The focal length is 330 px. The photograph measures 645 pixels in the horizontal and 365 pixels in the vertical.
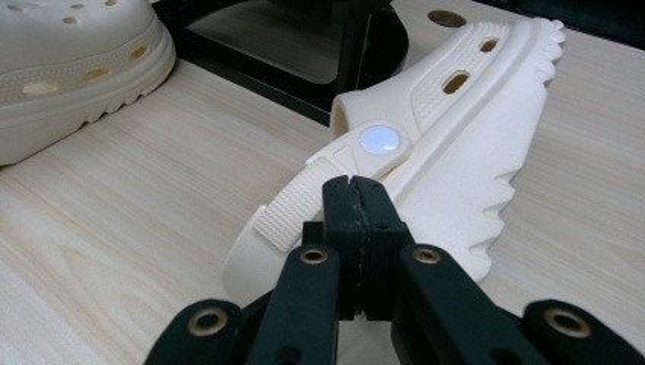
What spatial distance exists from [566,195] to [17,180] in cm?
38.4

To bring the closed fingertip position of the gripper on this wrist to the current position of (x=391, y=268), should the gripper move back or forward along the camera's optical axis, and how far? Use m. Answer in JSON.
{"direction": "back", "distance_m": 0.035}

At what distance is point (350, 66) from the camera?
0.757 feet

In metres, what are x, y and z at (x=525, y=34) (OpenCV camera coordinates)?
(0.103, -0.075, 0.167)

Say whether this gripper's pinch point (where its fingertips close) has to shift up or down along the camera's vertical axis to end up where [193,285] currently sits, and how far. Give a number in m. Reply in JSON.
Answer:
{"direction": "down", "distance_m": 0.050}

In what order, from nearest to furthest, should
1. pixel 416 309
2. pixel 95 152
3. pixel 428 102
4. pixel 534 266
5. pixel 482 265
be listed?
pixel 416 309 → pixel 482 265 → pixel 428 102 → pixel 534 266 → pixel 95 152

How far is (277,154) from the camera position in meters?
0.247

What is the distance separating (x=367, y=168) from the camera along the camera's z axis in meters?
0.123

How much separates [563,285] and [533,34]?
0.147 meters

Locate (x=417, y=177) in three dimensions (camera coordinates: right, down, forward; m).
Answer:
(0.036, -0.002, 0.124)

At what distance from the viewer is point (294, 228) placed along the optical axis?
10.9 centimetres

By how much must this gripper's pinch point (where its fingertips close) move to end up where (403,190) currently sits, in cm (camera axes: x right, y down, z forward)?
(2.1, -0.3, 0.7)

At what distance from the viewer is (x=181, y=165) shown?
0.234 m

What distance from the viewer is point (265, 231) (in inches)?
4.41

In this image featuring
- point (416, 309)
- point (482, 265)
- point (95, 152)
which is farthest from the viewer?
point (95, 152)

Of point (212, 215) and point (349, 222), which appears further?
point (212, 215)

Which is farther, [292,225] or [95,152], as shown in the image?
[95,152]

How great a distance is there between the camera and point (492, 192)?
0.402 ft

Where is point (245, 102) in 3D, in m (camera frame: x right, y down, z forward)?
(-0.065, -0.068, 0.282)

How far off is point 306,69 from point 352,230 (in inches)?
10.71

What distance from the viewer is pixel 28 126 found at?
8.58 inches

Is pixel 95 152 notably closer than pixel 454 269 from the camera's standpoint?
No

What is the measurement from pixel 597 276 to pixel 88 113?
36.6 centimetres

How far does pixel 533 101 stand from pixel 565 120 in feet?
0.683

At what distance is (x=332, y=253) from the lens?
2.87 inches

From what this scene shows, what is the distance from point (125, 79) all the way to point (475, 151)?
259mm

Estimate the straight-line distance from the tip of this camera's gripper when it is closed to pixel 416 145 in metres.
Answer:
0.042
